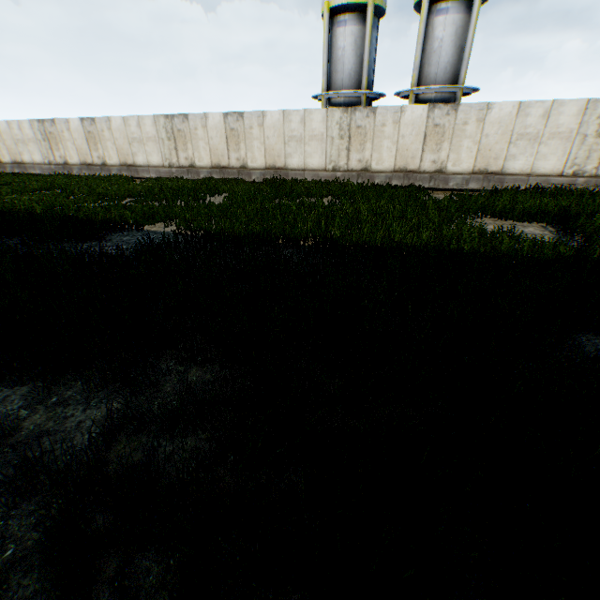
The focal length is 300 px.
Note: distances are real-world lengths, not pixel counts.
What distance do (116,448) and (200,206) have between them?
9823 millimetres

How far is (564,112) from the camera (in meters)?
12.7

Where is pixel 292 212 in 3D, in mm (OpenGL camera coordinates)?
(-241, 2655, -9086)

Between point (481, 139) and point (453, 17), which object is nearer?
point (481, 139)

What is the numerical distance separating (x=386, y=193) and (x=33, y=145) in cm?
2676

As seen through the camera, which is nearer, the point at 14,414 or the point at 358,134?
the point at 14,414

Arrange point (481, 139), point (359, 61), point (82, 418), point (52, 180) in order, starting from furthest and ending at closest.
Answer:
point (359, 61) → point (52, 180) → point (481, 139) → point (82, 418)

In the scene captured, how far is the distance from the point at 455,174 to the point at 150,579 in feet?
57.6

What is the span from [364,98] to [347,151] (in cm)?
669

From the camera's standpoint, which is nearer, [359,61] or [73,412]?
[73,412]

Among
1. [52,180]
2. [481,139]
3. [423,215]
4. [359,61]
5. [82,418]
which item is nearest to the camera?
[82,418]

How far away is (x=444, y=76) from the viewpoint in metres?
18.1

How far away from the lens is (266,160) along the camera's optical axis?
17578 millimetres

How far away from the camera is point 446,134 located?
14328 mm

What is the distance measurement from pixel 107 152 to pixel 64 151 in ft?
13.4

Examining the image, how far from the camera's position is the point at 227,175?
18.7 m

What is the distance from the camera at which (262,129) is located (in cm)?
1689

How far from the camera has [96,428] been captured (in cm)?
270

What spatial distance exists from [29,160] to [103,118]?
29.6 feet

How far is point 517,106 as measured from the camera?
43.0 ft

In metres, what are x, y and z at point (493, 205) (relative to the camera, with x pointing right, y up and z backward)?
(6.40, 3.12, -9.92)

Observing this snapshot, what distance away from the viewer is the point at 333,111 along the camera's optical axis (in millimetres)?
15391

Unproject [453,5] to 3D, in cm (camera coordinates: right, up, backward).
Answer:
(851, 1637, -1666)
